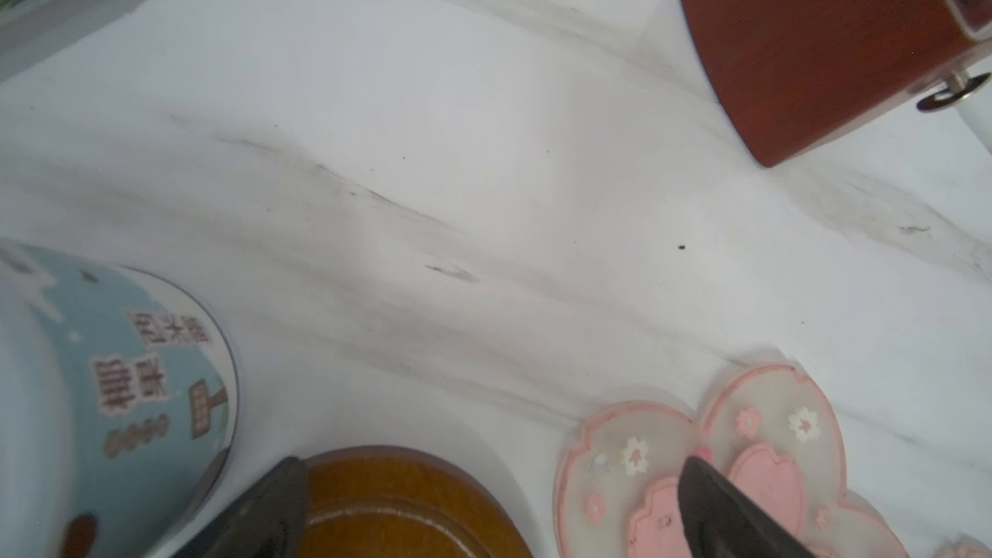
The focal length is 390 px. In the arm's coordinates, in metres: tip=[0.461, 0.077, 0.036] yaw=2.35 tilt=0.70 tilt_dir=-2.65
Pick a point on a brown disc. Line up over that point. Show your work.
Brown disc: at (412, 545)
Where the gripper would land: (469, 457)
Gap right in the image ≈ -0.017 m
Gap up in the image ≈ -0.018 m
Image right, in the arm's axes = (cos(yaw), sin(yaw)) = (cos(2.35), sin(2.35)) = (-0.703, 0.711)
Image up, in the arm's axes = (-sin(yaw), cos(yaw)) = (-0.711, -0.703)
Move = gap right × image right + gap up × image up = -0.017 × (-0.703, 0.711) + (-0.018) × (-0.711, -0.703) = (0.025, 0.001) m
New position = tip + move = (0.461, 0.077) + (0.025, 0.001) = (0.486, 0.078) m
Length of the move = √(0.025² + 0.001²) = 0.025 m
Lined up already (within 0.02 m)? 0.025 ≥ 0.02, so no
